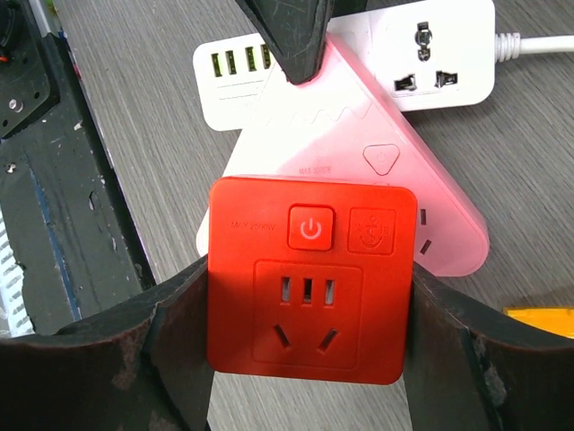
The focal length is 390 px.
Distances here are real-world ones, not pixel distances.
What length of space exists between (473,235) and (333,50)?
101mm

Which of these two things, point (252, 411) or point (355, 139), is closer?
point (355, 139)

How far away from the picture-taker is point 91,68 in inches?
13.02

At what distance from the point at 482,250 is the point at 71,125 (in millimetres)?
322

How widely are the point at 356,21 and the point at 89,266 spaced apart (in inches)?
9.78

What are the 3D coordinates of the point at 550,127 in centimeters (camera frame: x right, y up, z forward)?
(13.4, 4.5, 18.5)

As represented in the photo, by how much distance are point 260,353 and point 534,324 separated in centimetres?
12.9

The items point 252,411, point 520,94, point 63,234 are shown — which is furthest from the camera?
point 63,234

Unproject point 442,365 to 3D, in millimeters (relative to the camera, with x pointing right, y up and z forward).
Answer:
(35, -34, 85)

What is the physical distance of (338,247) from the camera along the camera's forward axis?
0.354 feet

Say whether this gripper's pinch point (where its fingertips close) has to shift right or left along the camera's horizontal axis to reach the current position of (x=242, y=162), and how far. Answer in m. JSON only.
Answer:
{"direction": "left", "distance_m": 0.031}

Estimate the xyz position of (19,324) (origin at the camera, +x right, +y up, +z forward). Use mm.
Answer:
(-204, -83, 311)

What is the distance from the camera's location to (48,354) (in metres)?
0.052

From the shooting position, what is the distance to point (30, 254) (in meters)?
0.319

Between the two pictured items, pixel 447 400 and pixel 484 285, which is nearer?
pixel 447 400

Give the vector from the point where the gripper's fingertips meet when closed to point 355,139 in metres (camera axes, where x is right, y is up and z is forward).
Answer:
(0.022, 0.051, 0.023)

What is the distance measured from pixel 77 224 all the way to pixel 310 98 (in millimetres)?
224

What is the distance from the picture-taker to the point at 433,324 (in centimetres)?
9.1

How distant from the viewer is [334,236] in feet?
0.355

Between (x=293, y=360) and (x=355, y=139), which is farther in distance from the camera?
(x=355, y=139)

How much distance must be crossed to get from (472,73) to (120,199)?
25.0 cm

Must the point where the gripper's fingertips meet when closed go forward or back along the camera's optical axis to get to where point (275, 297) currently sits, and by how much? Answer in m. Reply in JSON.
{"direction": "back", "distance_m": 0.038}

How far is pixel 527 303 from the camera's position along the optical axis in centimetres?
17.9

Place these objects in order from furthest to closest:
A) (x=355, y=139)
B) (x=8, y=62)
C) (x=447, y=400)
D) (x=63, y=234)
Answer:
1. (x=8, y=62)
2. (x=63, y=234)
3. (x=355, y=139)
4. (x=447, y=400)

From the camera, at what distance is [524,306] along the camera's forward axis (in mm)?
179

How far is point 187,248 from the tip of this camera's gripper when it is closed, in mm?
138

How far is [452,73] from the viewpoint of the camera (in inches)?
6.94
